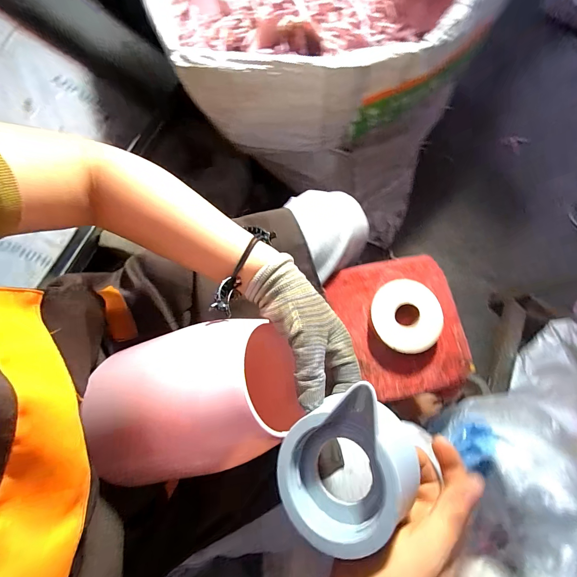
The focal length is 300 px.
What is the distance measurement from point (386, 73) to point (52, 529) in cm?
63.5

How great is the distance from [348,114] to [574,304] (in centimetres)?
85.0

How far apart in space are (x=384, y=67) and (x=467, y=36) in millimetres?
167

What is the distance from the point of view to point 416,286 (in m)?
0.42

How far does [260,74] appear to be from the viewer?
1.554 feet

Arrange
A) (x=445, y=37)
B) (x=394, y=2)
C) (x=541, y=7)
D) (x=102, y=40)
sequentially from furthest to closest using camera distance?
(x=541, y=7), (x=102, y=40), (x=394, y=2), (x=445, y=37)

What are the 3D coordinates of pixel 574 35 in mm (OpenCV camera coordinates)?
(1097, -966, 1053)

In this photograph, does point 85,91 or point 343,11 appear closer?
point 343,11

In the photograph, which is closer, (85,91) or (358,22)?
(358,22)

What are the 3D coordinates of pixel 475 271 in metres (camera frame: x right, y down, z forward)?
(0.565, -0.051, 0.863)

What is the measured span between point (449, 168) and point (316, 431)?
1066 millimetres

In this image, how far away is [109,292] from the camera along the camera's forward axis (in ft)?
1.35

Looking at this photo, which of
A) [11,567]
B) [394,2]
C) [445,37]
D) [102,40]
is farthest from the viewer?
[102,40]

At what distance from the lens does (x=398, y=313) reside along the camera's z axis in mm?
422

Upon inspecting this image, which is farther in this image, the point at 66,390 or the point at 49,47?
the point at 49,47

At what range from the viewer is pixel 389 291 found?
0.43m

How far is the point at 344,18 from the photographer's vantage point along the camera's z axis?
0.52m

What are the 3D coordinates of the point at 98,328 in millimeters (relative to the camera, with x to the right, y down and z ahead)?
(-187, 40, 317)

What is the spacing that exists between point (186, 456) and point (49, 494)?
0.09m

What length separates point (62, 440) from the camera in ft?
0.64

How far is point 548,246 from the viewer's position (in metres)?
0.95

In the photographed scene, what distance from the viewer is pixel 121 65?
793 millimetres

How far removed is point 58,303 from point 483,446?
548 mm
